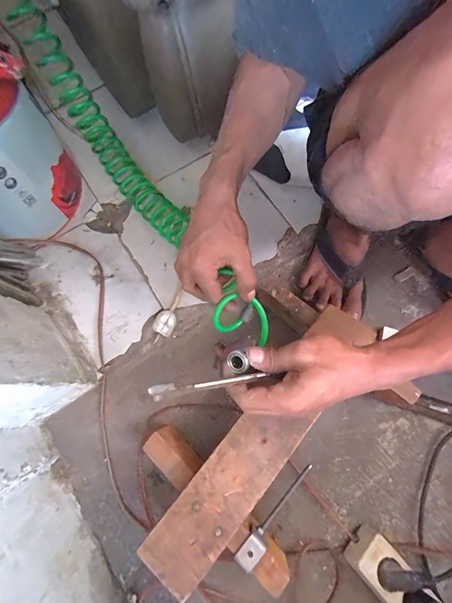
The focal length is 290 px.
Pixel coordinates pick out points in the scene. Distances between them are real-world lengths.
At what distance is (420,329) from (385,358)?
0.154ft

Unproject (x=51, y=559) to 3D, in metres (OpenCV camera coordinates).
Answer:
(-0.222, 0.327, 0.369)

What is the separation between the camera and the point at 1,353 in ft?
1.065

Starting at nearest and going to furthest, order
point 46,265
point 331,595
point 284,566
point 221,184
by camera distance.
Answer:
1. point 221,184
2. point 284,566
3. point 331,595
4. point 46,265

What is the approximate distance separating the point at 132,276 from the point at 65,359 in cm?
18.7

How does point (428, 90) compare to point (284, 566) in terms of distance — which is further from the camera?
point (284, 566)

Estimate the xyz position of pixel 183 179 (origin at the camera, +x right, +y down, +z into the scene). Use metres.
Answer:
(-0.091, -0.263, 0.627)

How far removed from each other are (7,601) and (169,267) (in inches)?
18.65

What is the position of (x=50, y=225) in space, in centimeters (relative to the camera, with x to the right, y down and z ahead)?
(-36.2, -15.7, 60.1)

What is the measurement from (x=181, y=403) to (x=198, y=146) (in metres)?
0.521

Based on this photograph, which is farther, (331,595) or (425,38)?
(331,595)

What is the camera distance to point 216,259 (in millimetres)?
330

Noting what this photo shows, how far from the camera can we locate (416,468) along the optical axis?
0.472 meters

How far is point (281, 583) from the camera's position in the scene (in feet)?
1.187

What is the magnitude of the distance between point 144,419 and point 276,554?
0.893 feet

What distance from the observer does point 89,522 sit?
0.459m

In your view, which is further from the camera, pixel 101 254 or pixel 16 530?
pixel 101 254

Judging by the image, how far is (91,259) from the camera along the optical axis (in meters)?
0.558

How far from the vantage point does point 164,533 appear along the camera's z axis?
0.360m

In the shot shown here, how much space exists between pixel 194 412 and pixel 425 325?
37.7 cm

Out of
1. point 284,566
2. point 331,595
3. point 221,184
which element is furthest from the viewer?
point 331,595

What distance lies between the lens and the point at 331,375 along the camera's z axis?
258 millimetres

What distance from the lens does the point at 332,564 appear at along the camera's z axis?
43.4 centimetres
